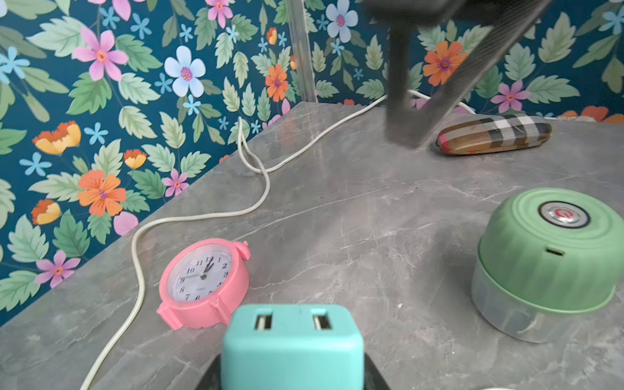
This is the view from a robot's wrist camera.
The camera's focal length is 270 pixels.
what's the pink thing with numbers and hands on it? a small alarm clock
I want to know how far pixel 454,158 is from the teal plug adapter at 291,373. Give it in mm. 501 millimetres
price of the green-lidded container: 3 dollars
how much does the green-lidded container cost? it costs 3 dollars.
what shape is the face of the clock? round
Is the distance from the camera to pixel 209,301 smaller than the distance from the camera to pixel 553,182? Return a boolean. true
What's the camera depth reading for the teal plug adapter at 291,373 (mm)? 69 millimetres
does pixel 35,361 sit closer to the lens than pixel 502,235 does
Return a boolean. false
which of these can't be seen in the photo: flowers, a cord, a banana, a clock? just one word banana
